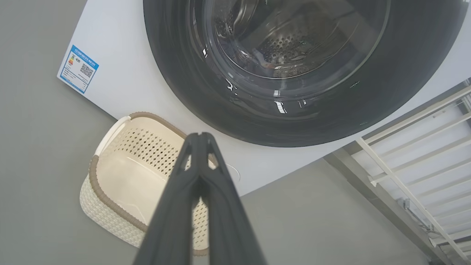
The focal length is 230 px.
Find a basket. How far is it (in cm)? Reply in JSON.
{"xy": [137, 151], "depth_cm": 54.7}
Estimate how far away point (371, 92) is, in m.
0.381
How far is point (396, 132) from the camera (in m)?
1.294
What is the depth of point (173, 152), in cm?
54.3
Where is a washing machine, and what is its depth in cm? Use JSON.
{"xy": [279, 39], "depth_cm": 40.5}
